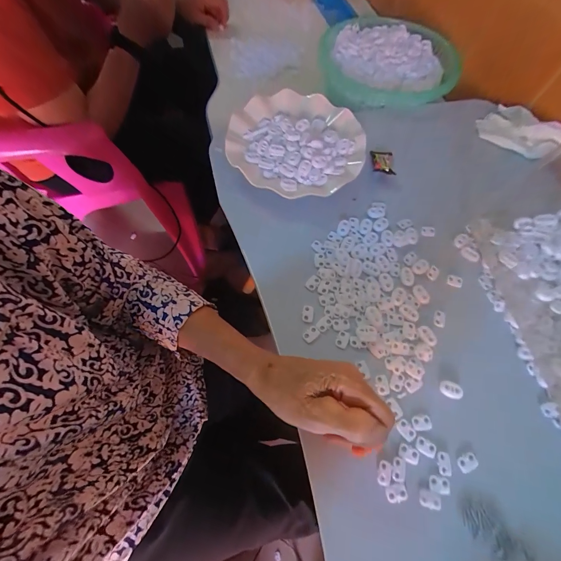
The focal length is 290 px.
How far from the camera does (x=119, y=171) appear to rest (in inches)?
25.82

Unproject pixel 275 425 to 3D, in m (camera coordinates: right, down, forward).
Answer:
(-0.008, 0.218, 0.429)

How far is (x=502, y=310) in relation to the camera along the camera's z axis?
1.067ft

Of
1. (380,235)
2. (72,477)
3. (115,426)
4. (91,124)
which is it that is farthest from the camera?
(91,124)

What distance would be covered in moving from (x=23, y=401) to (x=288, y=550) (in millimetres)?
957

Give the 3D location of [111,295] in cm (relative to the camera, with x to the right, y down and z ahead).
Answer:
(-17.4, 1.6, 29.4)

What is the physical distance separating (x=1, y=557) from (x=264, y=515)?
0.997 ft

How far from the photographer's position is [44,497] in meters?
0.221

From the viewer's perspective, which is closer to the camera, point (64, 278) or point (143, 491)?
point (64, 278)

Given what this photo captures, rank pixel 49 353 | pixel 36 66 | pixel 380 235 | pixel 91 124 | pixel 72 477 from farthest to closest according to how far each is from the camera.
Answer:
pixel 91 124 > pixel 36 66 > pixel 380 235 > pixel 72 477 > pixel 49 353

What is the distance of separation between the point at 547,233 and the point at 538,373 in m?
0.169

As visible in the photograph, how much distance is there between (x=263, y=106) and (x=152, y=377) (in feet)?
1.361

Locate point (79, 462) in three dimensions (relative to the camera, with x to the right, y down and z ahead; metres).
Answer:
(-0.177, 0.161, 0.252)

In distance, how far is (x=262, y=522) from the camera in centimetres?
38.8

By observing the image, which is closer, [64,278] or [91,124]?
[64,278]

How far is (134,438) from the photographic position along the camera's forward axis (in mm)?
302

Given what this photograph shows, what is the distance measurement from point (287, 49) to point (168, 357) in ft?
2.265

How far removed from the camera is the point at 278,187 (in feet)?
1.154

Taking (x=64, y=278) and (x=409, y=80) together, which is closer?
(x=64, y=278)

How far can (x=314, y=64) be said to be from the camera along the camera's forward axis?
58.6 centimetres

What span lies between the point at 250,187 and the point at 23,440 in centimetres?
31.0

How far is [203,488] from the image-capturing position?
1.220ft

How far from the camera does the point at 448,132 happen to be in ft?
1.483
